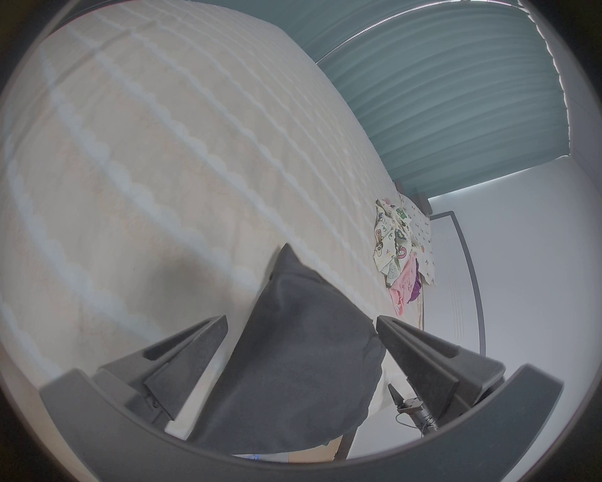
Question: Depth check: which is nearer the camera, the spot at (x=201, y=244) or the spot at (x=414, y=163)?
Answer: spot at (x=201, y=244)

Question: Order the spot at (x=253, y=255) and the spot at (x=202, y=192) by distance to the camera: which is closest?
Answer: spot at (x=202, y=192)

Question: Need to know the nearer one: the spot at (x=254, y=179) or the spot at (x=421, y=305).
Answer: spot at (x=254, y=179)

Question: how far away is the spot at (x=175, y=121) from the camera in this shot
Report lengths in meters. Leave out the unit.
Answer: 0.116

